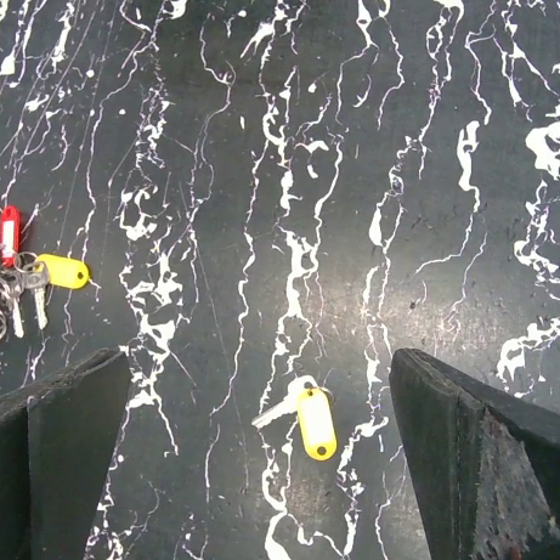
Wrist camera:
Query: If y grows downward from the top of the photo, does the red key at pixel (10, 218) have a bigger y than the yellow key at pixel (315, 419)?
Result: No
Query: If the robot exchanged the positions of the red key at pixel (10, 218) and the yellow key at pixel (315, 419), would the red key at pixel (10, 218) appear on the left or right of the yellow key at pixel (315, 419)?
Result: Right
Query: If we keep only the pixel columns to the left of the yellow key at pixel (315, 419)'s center, is the red key at pixel (10, 218)'s center kept?
Result: Yes
